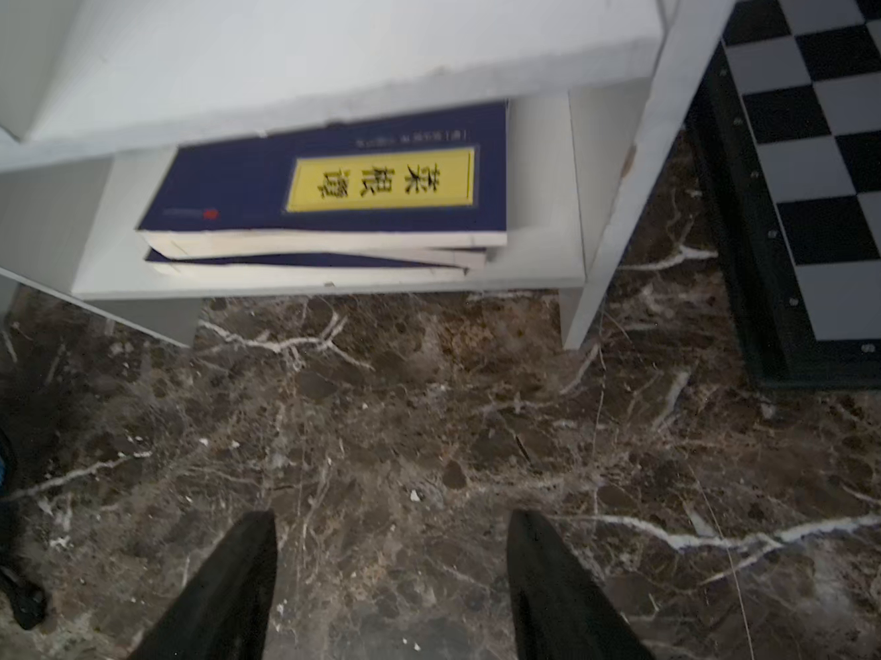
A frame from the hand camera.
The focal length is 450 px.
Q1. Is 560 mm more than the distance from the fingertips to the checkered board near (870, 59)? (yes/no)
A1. Yes.

